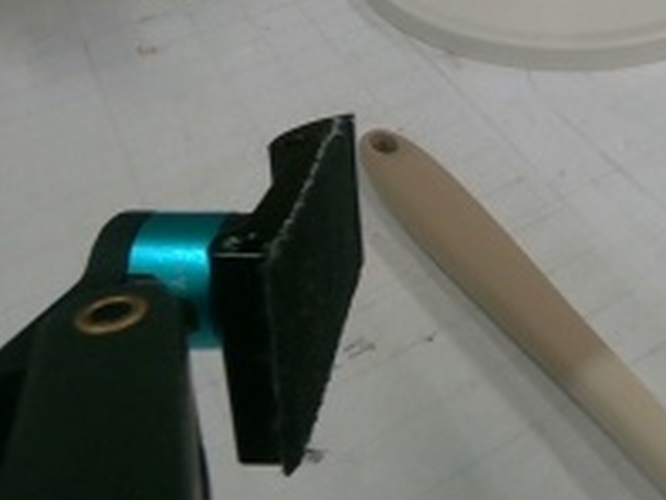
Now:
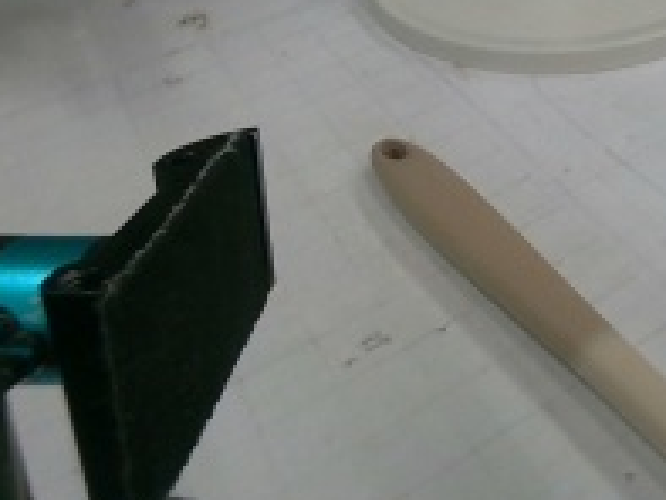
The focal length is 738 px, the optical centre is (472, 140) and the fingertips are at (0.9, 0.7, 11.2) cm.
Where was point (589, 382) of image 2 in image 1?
[582, 403]
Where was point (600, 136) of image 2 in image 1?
[596, 140]
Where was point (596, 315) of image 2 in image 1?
[590, 331]
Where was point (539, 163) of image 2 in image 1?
[533, 165]
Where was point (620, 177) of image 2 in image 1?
[616, 184]
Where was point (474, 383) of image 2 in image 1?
[462, 398]
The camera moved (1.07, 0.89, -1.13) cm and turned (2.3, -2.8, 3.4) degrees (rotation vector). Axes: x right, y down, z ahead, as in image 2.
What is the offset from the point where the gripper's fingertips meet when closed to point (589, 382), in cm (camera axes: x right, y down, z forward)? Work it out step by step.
Same point in image 1: (582, 403)
Lens distortion: small
With the camera's turn undone = (582, 403) rotated by (-2.3, 2.8, -3.4) degrees = (638, 431)
Parallax in x = 638 - 589 = 49 px
Pixels from centre = 638 - 472 = 166 px
Depth = (focal length * move right - pixels from centre * move ahead) / parallax = (738 * 1.07 - 166 * (-1.13)) / 49 = (789.66 - (-187.58)) / 49 = 977.24 / 49 = 19.9 cm
Right of the camera = (x - centre x) * depth / focal length = (589 - 472) * 19.9 / 738 = 3.2 cm
Down from the camera = (y - centre y) * depth / focal length = (382 - 140) * 19.9 / 738 = 6.5 cm
Offset = (right, down, depth) - fingertips = (3.2, 6.5, 19.9) - (0.9, 0.7, 11.2) = (2.3, 5.8, 8.7) cm
Between the fingers? no
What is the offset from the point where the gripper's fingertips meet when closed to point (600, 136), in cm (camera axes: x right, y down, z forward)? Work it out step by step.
Same point in image 1: (596, 140)
Lens distortion: small
With the camera's turn undone = (596, 140) rotated by (-2.3, 2.8, -3.4) degrees = (634, 161)
Parallax in x = 634 - 600 = 34 px
Pixels from centre = 634 - 472 = 162 px
Depth = (focal length * move right - pixels from centre * move ahead) / parallax = (738 * 1.07 - 162 * (-1.13)) / 34 = (789.66 - (-183.06)) / 34 = 972.72 / 34 = 28.6 cm
Right of the camera = (x - centre x) * depth / focal length = (600 - 472) * 28.6 / 738 = 5.0 cm
Down from the camera = (y - centre y) * depth / focal length = (136 - 140) * 28.6 / 738 = -0.2 cm
Offset = (right, down, depth) - fingertips = (5.0, -0.2, 28.6) - (0.9, 0.7, 11.2) = (4.1, -0.9, 17.4) cm
Between the fingers? no
